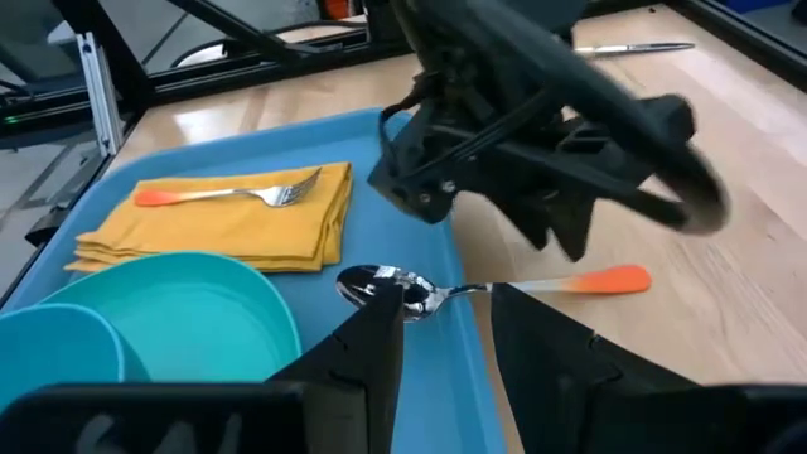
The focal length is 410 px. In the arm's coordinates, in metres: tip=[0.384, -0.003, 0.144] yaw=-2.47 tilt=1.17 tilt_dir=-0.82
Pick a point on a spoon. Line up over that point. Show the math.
Spoon: pixel (423, 298)
Going straight down, the gripper lands: below the picture
Offset right in the picture ~ -0.021 m
Offset up in the picture ~ 0.082 m
Picture right, in the arm's axes = (cos(yaw), sin(yaw)) = (cos(-2.47), sin(-2.47)) = (-0.783, -0.622)
Picture up, in the arm's axes = (-sin(yaw), cos(yaw)) = (0.622, -0.783)
Move = offset right * picture right + offset up * picture up = -0.021 * (-0.783, -0.622) + 0.082 * (0.622, -0.783) = (0.067, -0.051) m
New position = tip + move = (0.384, -0.003) + (0.067, -0.051) = (0.451, -0.054) m
Distance to move = sqrt(0.067**2 + (-0.051)**2) = 0.084 m
Lined up before the move (within 0.02 m)? 0.084 >= 0.02, so no
